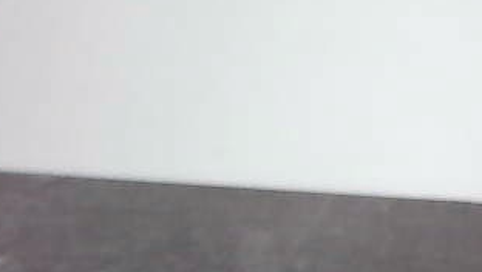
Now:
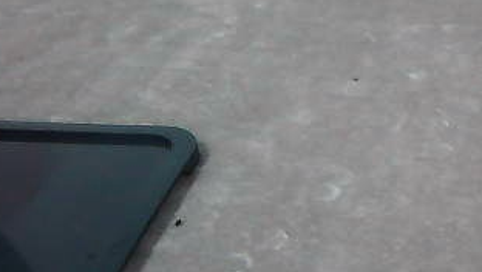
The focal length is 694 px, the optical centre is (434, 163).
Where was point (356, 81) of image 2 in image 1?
out of view
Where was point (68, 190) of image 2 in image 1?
out of view
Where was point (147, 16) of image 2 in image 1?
out of view
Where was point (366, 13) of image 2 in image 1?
out of view
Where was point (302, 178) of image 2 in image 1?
out of view
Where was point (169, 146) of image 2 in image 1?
out of view
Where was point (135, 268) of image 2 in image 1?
out of view
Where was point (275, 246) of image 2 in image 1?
out of view
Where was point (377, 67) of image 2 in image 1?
out of view
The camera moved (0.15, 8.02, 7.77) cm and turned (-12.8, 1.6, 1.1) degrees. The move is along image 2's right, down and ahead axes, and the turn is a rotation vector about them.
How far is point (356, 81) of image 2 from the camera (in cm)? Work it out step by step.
In image 1: out of view, so can't triangulate
Depth ≈ 45.1 cm
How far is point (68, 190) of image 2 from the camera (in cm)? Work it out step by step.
In image 1: out of view, so can't triangulate
Depth ≈ 33.9 cm
